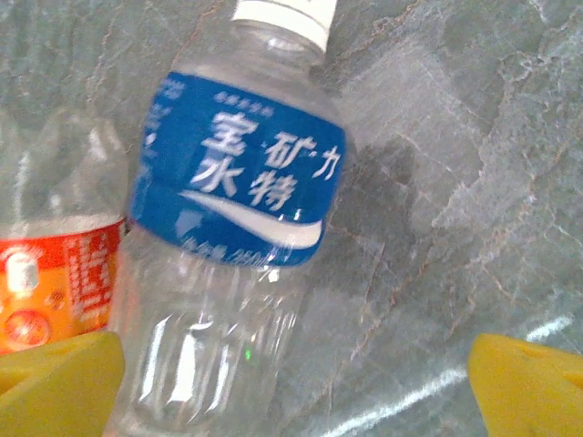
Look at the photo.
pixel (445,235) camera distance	14.1 cm
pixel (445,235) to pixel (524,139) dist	4.5 cm
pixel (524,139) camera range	13.1 cm
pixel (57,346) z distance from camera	8.0 cm
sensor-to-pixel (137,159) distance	16.8 cm
